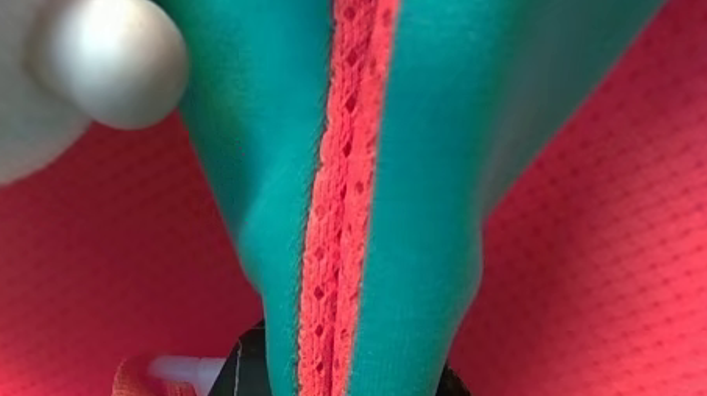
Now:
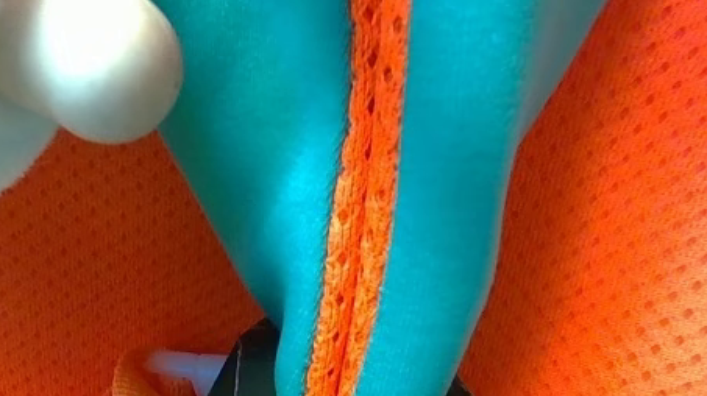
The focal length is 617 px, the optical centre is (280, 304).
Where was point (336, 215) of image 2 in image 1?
moved
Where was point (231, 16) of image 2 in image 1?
moved
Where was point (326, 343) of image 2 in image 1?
moved
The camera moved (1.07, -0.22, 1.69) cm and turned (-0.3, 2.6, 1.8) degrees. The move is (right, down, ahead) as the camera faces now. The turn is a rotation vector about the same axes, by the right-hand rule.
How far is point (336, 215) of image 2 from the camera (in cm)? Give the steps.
In image 1: it moved, so can't triangulate
Estimated depth ≈ 7.7 cm
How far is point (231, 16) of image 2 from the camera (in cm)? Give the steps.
In image 1: it moved, so can't triangulate
Estimated depth ≈ 7.2 cm
